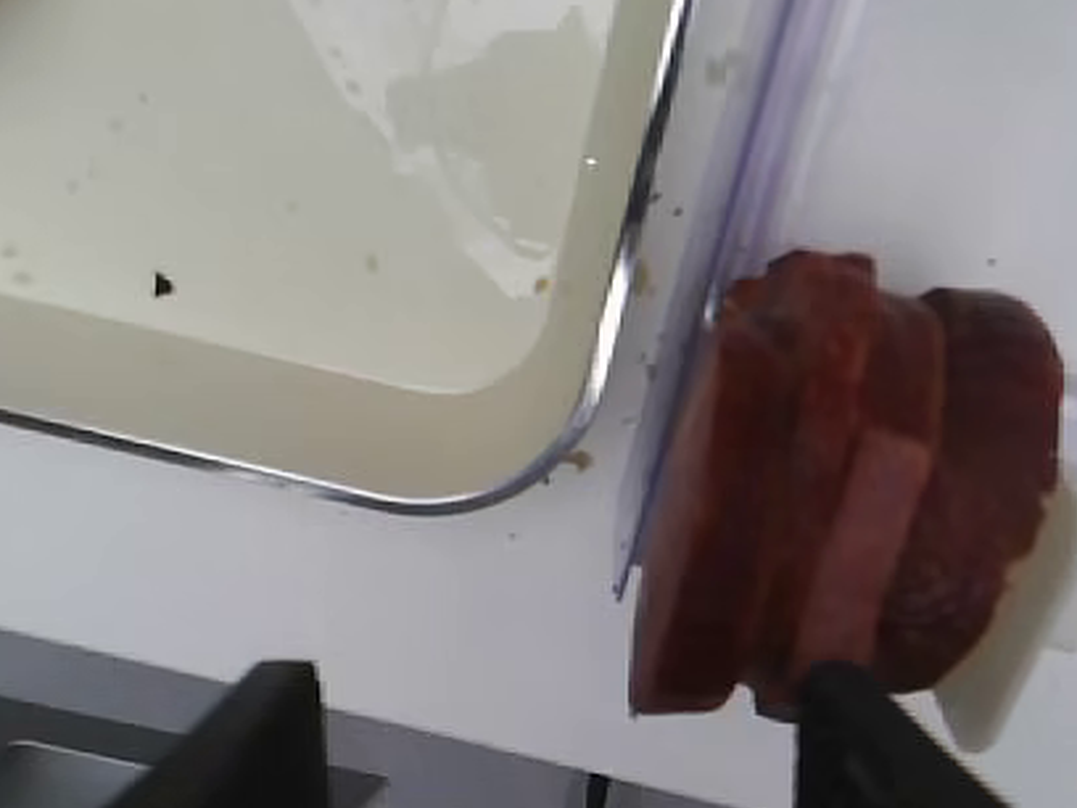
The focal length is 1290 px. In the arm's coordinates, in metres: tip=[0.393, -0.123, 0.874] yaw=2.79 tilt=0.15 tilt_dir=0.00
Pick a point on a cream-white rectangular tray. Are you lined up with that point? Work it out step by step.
Cream-white rectangular tray: pixel (238, 384)
Where the gripper would land: (647, 344)
Offset right in the picture ≈ -0.068 m
Offset up in the picture ≈ -0.007 m
Picture right, in the arm's axes = (cos(yaw), sin(yaw)) = (cos(2.79), sin(2.79)) = (-0.939, 0.344)
Picture up, in the arm's axes = (-sin(yaw), cos(yaw)) = (-0.344, -0.939)
Move = offset right × picture right + offset up × picture up = -0.068 × (-0.939, 0.344) + (-0.007) × (-0.344, -0.939) = (0.066, -0.017) m
Goal = tip + move = (0.393, -0.123) + (0.066, -0.017) = (0.459, -0.140) m
Length of the move = √(0.066² + (-0.017)²) = 0.068 m
Lined up (within 0.02 m)? 0.068 ≥ 0.02, so no
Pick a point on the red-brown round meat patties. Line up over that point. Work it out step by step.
Red-brown round meat patties: pixel (848, 492)
Where the gripper would land: (647, 344)
Offset right in the picture ≈ 0.028 m
Offset up in the picture ≈ 0.005 m, ignoring height (the point only appears below the landing spot because of the viewpoint)
Picture right, in the arm's axes = (cos(yaw), sin(yaw)) = (cos(2.79), sin(2.79)) = (-0.939, 0.344)
Picture up, in the arm's axes = (-sin(yaw), cos(yaw)) = (-0.344, -0.939)
Move = offset right × picture right + offset up × picture up = 0.028 × (-0.939, 0.344) + 0.005 × (-0.344, -0.939) = (-0.028, 0.005) m
Goal = tip + move = (0.393, -0.123) + (-0.028, 0.005) = (0.365, -0.118) m
Length of the move = √((-0.028)² + 0.005²) = 0.028 m
Already lined up (within 0.02 m)? 0.028 ≥ 0.02, so no
